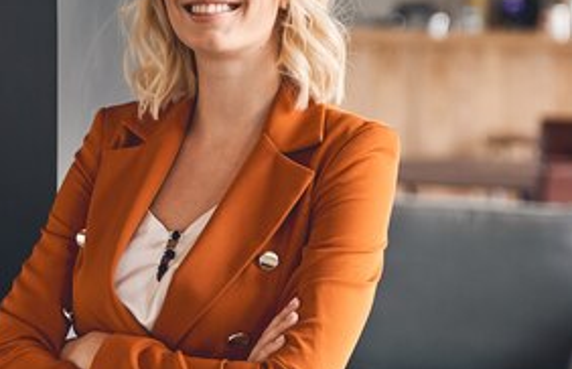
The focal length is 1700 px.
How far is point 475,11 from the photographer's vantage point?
10.5 meters

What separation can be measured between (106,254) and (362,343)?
318 cm

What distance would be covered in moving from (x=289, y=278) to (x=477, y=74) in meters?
7.08

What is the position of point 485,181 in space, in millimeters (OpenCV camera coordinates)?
(826, -13, 7016)

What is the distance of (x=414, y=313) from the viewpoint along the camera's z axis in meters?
5.03

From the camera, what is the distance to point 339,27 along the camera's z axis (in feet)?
6.91

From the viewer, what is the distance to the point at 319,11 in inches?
78.6

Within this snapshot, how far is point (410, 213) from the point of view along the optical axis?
5.14m

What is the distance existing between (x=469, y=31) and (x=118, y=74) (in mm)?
7150

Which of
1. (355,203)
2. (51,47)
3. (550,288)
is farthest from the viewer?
(550,288)

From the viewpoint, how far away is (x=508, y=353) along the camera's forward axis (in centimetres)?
495

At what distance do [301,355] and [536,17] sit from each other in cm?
950

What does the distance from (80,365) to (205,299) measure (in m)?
0.16

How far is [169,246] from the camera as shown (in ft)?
6.32

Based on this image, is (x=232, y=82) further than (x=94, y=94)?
No

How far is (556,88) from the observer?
8.82 m

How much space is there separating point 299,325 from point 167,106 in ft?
1.29

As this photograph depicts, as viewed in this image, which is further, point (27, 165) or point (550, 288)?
point (550, 288)

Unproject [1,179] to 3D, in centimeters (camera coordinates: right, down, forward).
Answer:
(-39, -1, 231)

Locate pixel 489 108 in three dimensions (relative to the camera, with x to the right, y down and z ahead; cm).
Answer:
(107, -40, 888)

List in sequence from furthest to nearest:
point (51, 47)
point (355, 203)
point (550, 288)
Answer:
point (550, 288) → point (51, 47) → point (355, 203)

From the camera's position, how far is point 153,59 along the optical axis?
2063 millimetres

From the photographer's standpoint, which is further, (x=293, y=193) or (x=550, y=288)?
(x=550, y=288)
